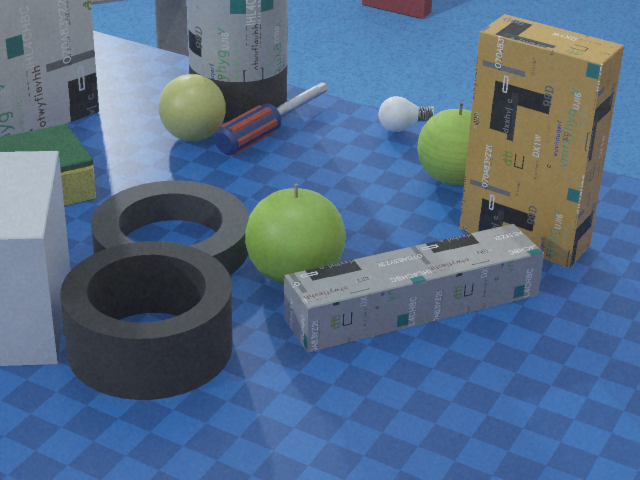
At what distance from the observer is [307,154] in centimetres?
105.0

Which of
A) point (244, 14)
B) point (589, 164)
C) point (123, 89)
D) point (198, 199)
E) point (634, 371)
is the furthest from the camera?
point (123, 89)

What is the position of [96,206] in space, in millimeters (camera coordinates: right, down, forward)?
(-175, -26, 971)

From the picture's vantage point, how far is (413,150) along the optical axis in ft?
3.481

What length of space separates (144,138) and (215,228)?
0.538 ft

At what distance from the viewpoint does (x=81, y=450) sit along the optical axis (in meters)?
0.737

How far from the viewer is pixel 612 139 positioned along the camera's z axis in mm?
2780

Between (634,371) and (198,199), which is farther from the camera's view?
(198,199)

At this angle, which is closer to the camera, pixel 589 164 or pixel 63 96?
pixel 589 164

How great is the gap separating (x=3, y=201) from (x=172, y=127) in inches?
10.79

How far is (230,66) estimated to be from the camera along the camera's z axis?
1.065 m

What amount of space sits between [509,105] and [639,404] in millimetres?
230

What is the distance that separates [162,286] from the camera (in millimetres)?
843

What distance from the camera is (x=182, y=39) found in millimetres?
2316

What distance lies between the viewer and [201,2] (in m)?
1.045

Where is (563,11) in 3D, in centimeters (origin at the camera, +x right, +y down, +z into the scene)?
(66.7, -62.6, 340.4)

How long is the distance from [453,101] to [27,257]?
7.357ft
